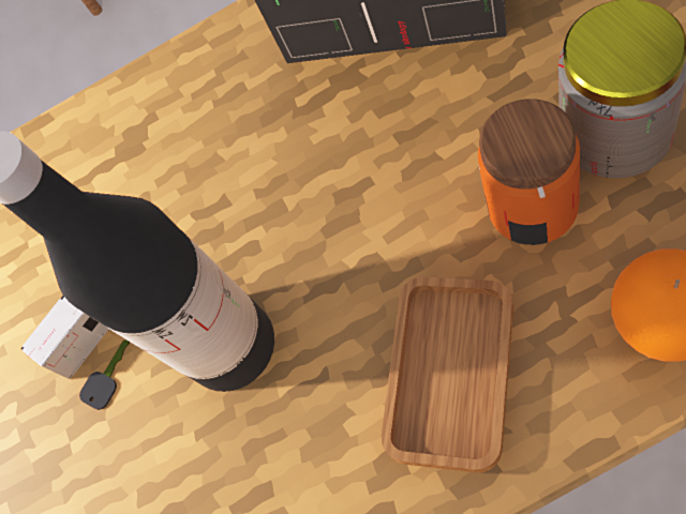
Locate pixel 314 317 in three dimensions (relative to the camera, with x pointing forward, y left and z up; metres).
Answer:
(0.648, 0.022, -0.047)

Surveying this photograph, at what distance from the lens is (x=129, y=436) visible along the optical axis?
648 mm

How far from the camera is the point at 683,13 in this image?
0.671m

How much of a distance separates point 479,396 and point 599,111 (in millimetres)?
212

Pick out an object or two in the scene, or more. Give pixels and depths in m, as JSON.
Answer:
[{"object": "jar", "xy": [623, 85], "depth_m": 0.534}, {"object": "key", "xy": [102, 382], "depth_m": 0.669}, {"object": "tray", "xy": [449, 374], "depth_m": 0.602}, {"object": "bottle", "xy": [138, 274], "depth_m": 0.467}]

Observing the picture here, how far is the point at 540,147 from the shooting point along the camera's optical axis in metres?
0.540

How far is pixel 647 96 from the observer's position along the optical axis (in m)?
0.534

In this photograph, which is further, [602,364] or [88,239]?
[602,364]

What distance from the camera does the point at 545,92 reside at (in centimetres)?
67.5

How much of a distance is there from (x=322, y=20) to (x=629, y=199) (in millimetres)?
287

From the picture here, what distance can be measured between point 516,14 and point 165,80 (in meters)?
0.324

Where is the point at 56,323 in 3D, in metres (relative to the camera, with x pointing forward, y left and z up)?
(0.655, 0.226, -0.053)

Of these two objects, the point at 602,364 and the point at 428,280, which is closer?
the point at 602,364

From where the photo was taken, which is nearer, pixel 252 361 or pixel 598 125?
pixel 598 125

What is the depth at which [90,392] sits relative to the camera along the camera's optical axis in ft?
2.192

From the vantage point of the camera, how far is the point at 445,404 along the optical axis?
594 millimetres

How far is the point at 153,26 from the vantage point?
1.977m

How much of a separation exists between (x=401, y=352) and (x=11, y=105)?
167.6 cm
